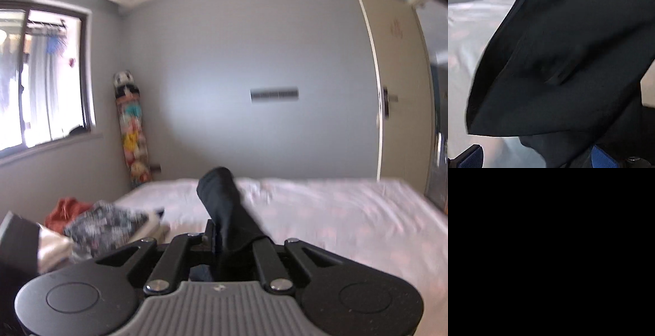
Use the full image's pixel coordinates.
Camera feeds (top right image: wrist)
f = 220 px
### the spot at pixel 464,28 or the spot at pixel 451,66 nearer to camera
Closer: the spot at pixel 451,66

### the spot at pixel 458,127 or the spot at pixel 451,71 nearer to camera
Closer: the spot at pixel 458,127

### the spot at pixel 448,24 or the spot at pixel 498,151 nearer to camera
Closer: the spot at pixel 498,151

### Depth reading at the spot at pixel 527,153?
Its depth is about 404 millimetres.

